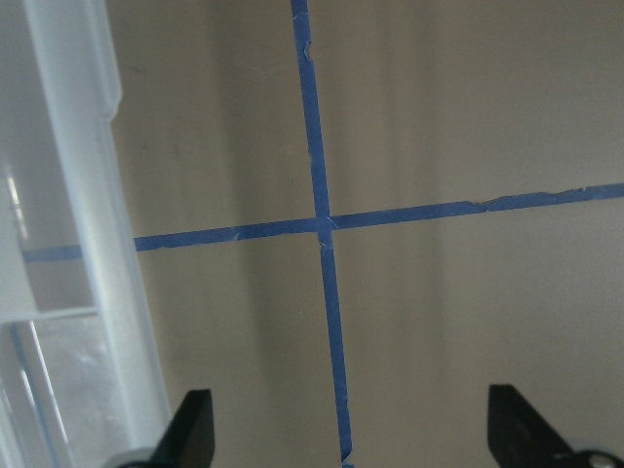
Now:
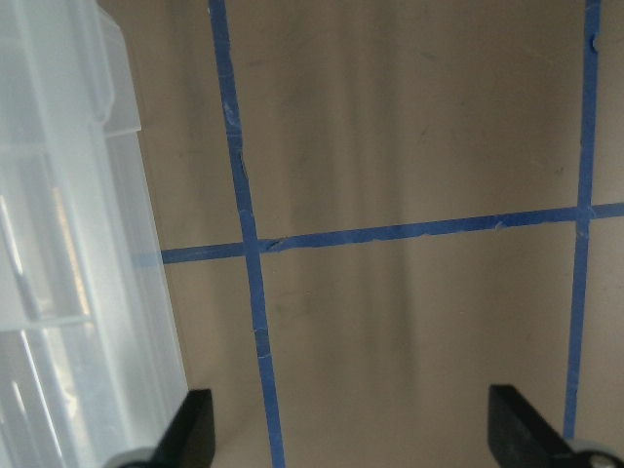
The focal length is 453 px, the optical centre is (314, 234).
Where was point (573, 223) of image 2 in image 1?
[315, 234]
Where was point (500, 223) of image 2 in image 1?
[238, 235]
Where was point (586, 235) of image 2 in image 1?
[330, 246]
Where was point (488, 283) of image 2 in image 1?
[236, 294]
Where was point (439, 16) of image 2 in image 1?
[139, 29]
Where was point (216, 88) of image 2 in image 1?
out of view
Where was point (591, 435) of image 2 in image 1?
[371, 445]
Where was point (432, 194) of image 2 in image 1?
[162, 207]
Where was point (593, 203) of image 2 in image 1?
[332, 213]
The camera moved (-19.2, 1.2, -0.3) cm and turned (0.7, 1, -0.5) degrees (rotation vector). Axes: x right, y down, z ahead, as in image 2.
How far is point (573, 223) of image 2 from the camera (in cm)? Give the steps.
In image 1: (315, 234)
Lens distortion: small
Without the rotation = (315, 234) rotated by (-0.7, -1, 0.5) degrees = (307, 240)
Disparity in x = 307 - 573 = -266 px
Pixels from centre = 307 - 314 = -7 px
Depth = (focal length × move right - pixels from centre × move ahead) / disparity = (453 × (-19.2) - (-7) × (-0.3)) / (-266) = (-8697.6 - 2.1) / (-266) = -8699.7 / (-266) = 32.7 cm
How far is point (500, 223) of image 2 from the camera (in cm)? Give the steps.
In image 1: (238, 235)
Lens distortion: small
Without the rotation = (238, 235) rotated by (-0.7, -1, 0.5) degrees = (230, 240)
Disparity in x = 230 - 500 = -270 px
Pixels from centre = 230 - 314 = -84 px
Depth = (focal length × move right - pixels from centre × move ahead) / disparity = (453 × (-19.2) - (-84) × (-0.3)) / (-270) = (-8697.6 - 25.2) / (-270) = -8722.8 / (-270) = 32.3 cm
